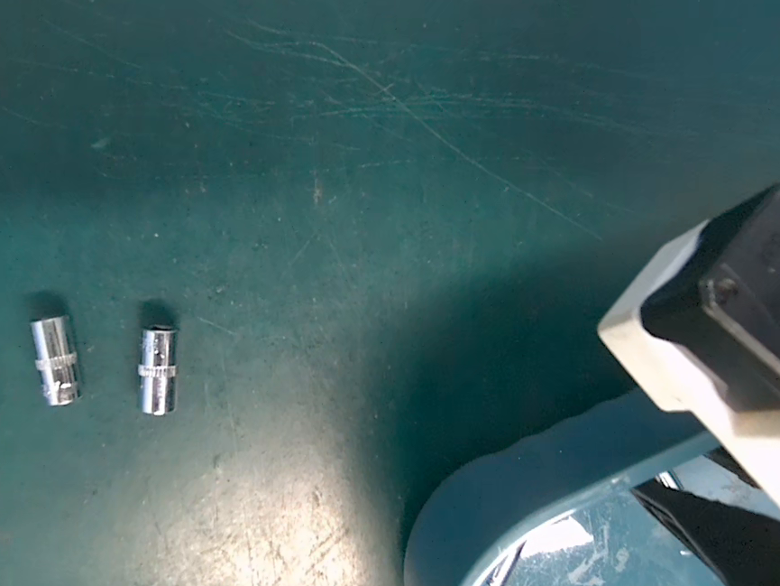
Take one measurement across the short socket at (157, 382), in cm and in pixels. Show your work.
Real size ≈ 2.8 cm
Opposite edges: (157, 326), (157, 414)
Apparent size = 414 - 326 = 88 px
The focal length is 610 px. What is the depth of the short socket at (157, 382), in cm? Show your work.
Depth = focal length × real size / apparent size = 610 × 2.8 / 88 = 19.4 cm
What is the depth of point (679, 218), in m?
0.224
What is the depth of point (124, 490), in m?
0.203
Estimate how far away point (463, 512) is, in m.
0.196
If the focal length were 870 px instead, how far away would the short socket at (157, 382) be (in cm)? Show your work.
Depth = focal length × real size / apparent size = 870 × 2.8 / 88 = 27.7 cm
